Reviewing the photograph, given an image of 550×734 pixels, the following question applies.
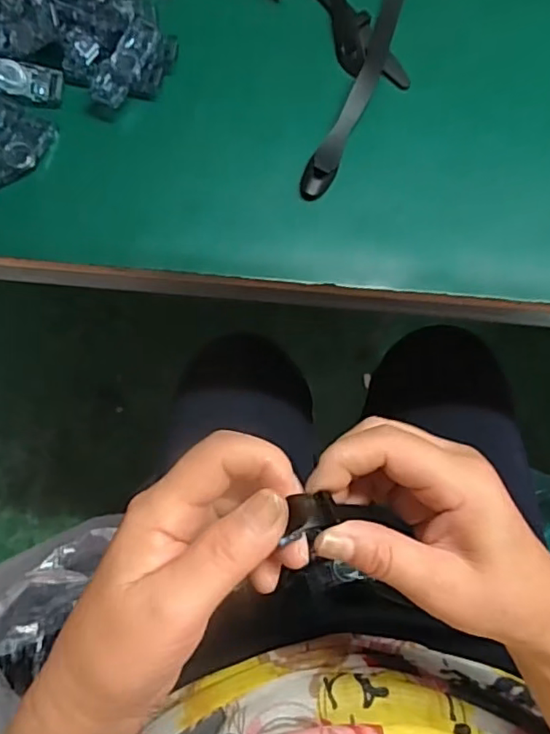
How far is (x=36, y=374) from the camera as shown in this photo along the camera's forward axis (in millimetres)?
1041

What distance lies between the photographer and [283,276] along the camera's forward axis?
0.334 metres

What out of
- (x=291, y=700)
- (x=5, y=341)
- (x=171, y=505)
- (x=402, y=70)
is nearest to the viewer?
(x=171, y=505)

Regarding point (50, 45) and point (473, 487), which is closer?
point (473, 487)

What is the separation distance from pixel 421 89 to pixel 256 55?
0.109m

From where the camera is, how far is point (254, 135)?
35.7cm

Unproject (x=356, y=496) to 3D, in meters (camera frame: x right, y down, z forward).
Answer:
(0.037, 0.059, 0.261)

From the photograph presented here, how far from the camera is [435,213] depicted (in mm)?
350

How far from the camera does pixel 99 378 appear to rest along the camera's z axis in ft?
3.458

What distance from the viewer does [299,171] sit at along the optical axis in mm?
349

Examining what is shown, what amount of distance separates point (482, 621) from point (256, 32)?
36.7cm

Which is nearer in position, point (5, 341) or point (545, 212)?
point (545, 212)

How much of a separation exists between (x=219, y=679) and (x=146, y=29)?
415 mm

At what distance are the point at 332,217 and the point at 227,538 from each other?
0.701 ft

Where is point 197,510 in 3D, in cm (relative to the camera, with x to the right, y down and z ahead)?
(-3.0, 5.5, 21.8)

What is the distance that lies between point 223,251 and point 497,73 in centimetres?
22.2

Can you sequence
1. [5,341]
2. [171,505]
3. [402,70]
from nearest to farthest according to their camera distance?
[171,505], [402,70], [5,341]

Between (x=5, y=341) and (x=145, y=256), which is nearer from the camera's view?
(x=145, y=256)

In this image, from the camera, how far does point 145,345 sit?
3.450 ft

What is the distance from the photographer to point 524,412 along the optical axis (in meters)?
1.227

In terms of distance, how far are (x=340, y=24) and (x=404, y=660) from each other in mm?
411

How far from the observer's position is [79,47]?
0.351 metres

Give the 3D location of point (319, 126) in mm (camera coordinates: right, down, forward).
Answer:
(27, -149, 357)
